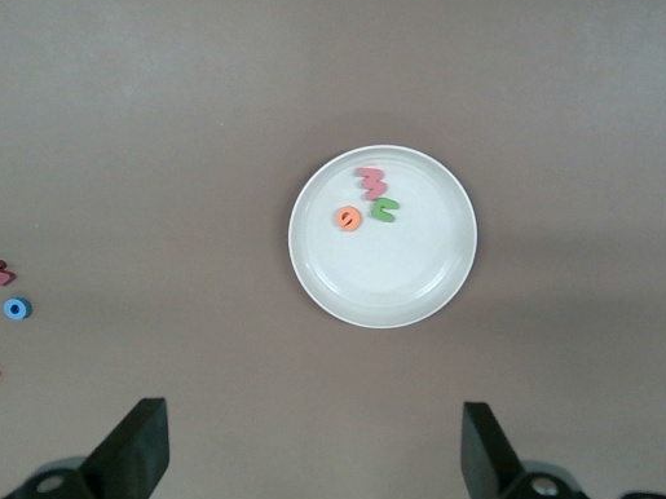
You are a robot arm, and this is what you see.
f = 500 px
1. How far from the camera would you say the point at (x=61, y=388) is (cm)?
61.2
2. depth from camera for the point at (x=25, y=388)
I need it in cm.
61.4
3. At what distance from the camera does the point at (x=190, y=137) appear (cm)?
53.4
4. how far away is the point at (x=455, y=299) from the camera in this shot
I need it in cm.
56.2
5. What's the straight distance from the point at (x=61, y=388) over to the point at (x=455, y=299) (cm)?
47.8
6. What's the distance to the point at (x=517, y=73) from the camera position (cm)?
50.3
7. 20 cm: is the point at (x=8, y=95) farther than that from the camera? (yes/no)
yes
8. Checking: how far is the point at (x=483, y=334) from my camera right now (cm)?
57.0
